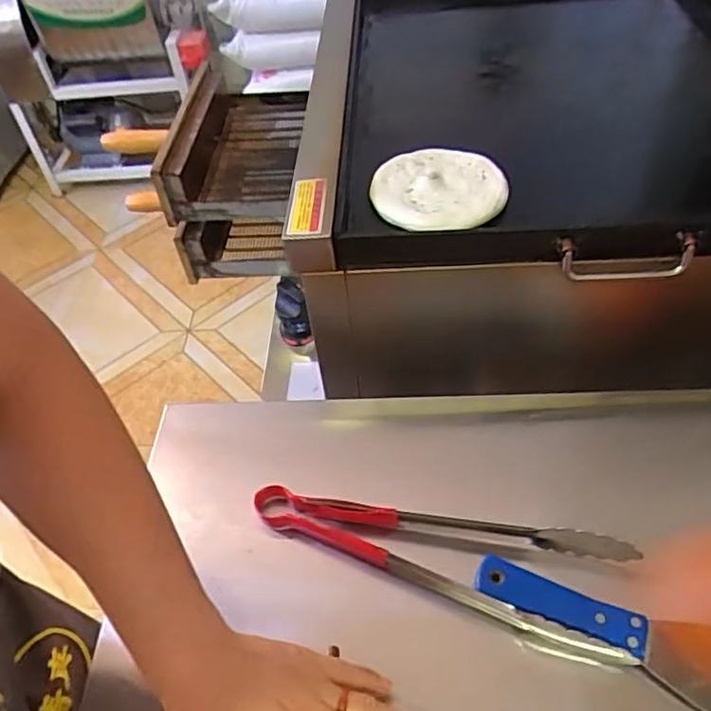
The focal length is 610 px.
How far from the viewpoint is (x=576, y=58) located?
80.6 cm

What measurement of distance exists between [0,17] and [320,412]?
5.880 ft

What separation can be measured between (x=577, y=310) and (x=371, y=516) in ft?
0.857

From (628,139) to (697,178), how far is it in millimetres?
212

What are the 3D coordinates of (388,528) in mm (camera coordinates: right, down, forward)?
(26, 140, 497)

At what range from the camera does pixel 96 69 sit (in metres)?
1.879

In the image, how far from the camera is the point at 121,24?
1660mm

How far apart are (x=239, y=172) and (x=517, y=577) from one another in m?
0.602

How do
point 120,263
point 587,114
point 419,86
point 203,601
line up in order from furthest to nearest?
point 120,263 → point 587,114 → point 419,86 → point 203,601

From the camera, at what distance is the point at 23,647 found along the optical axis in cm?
44.8

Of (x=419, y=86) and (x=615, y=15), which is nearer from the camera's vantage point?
(x=419, y=86)

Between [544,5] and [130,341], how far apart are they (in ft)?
4.002

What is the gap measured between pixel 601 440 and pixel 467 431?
141 millimetres

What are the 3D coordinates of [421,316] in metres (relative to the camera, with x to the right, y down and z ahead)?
(0.062, -0.037, 0.578)

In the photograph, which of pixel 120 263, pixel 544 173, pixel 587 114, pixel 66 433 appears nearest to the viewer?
pixel 66 433

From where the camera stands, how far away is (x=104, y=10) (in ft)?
5.318

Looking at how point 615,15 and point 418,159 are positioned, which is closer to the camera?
point 418,159

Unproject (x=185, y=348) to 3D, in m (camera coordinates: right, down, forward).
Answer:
(-0.455, -0.019, 1.642)

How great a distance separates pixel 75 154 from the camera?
2.082 metres

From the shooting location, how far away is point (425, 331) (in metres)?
0.588

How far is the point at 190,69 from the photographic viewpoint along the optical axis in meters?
1.840

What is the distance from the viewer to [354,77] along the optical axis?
0.793 meters
